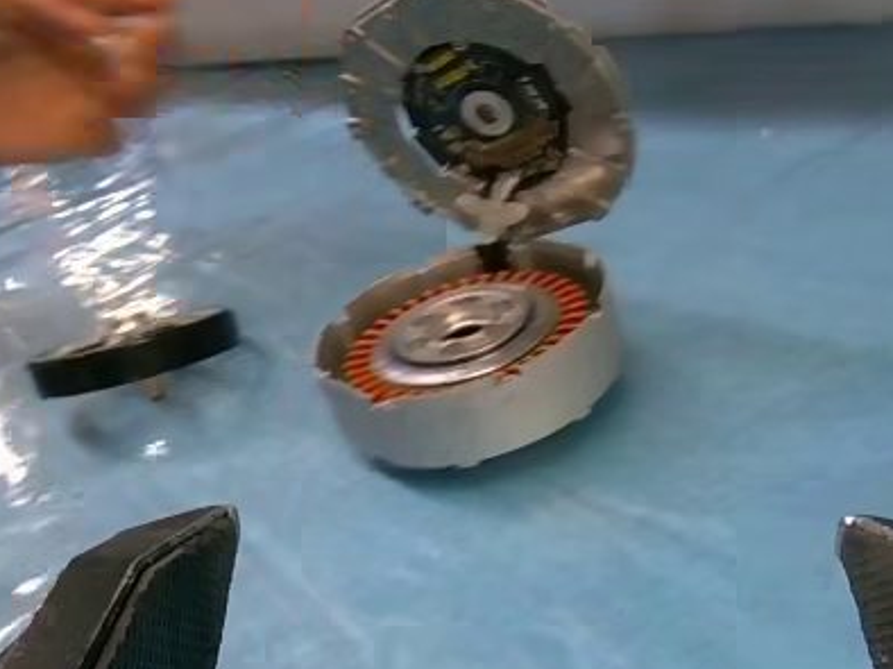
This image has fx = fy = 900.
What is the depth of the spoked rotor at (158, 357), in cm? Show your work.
Real size ≈ 8.0 cm
Endpoints: (42, 395), (236, 333)
Apparent size = sqrt((236 - 42)^2 + (395 - 333)^2) = 204 px
Depth = focal length * real size / apparent size = 900 * 8.0 / 204 = 35.3 cm
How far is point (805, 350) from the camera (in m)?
0.268
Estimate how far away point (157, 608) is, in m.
0.079
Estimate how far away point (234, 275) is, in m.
0.460
